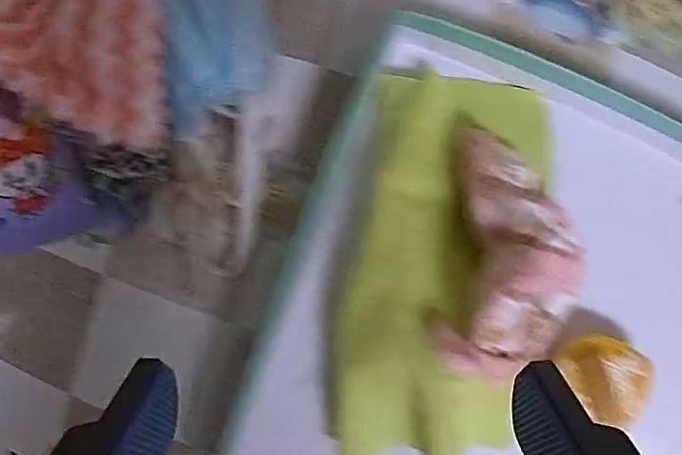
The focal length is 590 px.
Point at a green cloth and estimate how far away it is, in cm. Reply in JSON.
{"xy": [416, 251], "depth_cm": 23.4}
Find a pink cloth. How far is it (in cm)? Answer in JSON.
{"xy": [68, 37], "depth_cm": 21.0}
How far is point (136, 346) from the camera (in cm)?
25.9
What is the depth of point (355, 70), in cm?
26.9
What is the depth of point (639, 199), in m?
0.260
